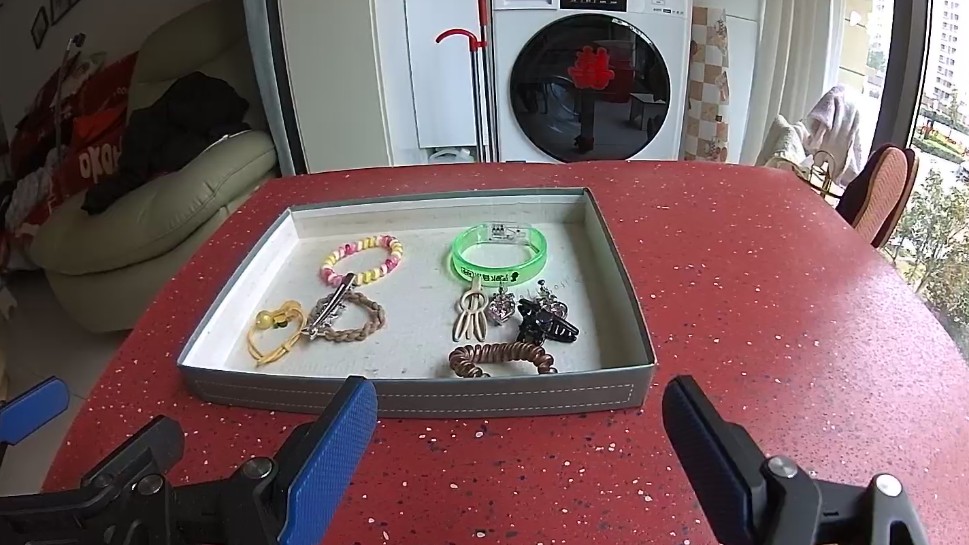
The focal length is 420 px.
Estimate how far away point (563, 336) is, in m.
0.258
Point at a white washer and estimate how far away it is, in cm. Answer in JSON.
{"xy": [590, 50], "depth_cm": 110.7}
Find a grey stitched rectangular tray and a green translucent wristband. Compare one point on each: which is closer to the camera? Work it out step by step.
Grey stitched rectangular tray: at (413, 388), depth ≈ 20.1 cm
Green translucent wristband: at (519, 235), depth ≈ 35.2 cm
Depths: 20.1 < 35.2
Closer: grey stitched rectangular tray
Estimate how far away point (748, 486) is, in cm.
6.2
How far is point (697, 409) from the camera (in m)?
0.087
